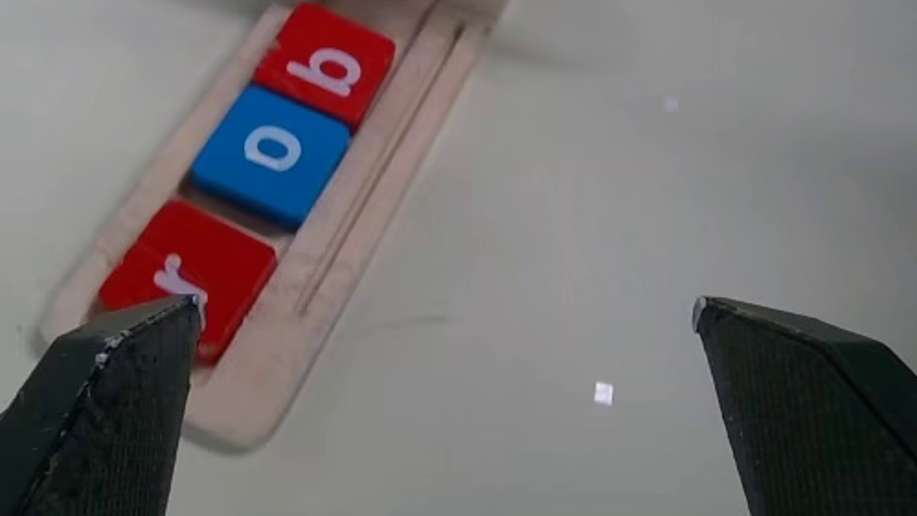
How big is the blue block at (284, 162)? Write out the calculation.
True size ≈ 3.1 cm
Edges: (217, 131), (325, 181)
Apparent size = sqrt((325 - 217)^2 + (181 - 131)^2) = 119 px
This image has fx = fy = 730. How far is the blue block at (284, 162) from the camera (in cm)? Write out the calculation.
Distance = focal length * true size / apparent size = 730 * 3.1 / 119 = 19.0 cm
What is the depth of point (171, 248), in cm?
16.9
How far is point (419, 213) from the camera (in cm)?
18.8
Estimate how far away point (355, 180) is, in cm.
18.7
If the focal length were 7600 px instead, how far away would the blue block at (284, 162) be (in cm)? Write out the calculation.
Distance = focal length * true size / apparent size = 7600 * 3.1 / 119 = 198.0 cm
